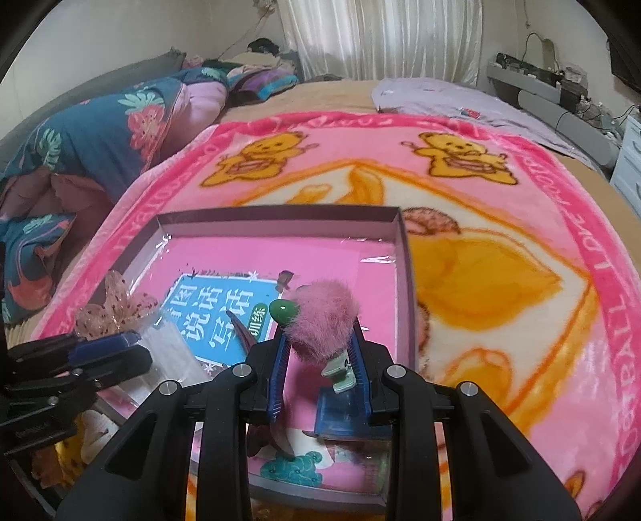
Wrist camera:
Could you estimate how far the blue box at [345, 413] is from the camera? Round it. -> 11 cm
Could you estimate how far the pink pompom hair clip at [323, 321] is from the camera? Round it. -> 10 cm
Could you estimate how far the spot at [365, 69] is from the camera? Round it. -> 186 cm
Could you estimate how far the pink bear blanket at [481, 240] is from the camera? Round it. -> 22 cm
Could you estimate how far the spot at [425, 70] is from the camera? Round it. -> 174 cm
Could you estimate how far the spot at [248, 144] is from the camera? Round it. -> 50 cm
